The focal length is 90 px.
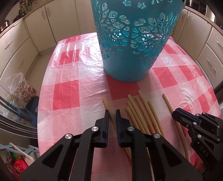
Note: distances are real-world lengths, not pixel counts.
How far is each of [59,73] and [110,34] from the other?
0.146 metres

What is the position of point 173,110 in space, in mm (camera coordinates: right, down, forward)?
(120, 39, 130)

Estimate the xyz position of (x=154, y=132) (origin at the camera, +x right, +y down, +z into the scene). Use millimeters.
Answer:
(70, 67, 114)

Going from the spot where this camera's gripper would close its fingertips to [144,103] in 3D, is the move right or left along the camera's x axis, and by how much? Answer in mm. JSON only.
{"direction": "right", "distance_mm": 58}

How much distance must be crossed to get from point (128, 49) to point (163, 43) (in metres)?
0.051

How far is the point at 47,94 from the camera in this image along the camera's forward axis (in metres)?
0.140

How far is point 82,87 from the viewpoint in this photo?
15.4cm

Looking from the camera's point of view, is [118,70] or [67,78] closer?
[118,70]

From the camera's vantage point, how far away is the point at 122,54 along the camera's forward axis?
4.14 inches

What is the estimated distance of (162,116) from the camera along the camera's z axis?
5.02 inches

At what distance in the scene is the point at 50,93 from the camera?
0.464ft

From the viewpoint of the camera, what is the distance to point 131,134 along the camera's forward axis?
0.073 metres

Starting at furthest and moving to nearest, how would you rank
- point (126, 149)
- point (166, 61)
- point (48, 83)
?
1. point (166, 61)
2. point (48, 83)
3. point (126, 149)

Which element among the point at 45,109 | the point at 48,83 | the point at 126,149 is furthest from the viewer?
the point at 48,83

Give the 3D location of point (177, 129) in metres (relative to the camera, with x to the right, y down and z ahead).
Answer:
(0.124, 0.073, 0.112)

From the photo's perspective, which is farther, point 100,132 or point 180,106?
point 180,106

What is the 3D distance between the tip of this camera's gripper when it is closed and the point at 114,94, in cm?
3.4

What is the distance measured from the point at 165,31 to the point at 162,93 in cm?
12.0

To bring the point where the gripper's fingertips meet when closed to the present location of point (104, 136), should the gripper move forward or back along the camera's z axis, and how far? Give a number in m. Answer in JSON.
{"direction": "back", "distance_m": 0.056}

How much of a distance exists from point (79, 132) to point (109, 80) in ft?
0.350

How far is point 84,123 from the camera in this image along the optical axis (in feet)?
0.400

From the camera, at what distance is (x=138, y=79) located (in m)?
0.158

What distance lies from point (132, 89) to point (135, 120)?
0.058 m

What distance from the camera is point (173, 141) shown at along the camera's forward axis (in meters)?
0.101

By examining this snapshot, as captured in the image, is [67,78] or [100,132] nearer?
[100,132]

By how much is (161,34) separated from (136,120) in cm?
12.6

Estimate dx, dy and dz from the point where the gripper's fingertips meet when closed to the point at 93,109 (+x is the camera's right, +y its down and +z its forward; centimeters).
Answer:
(-2.8, -0.4, 0.4)
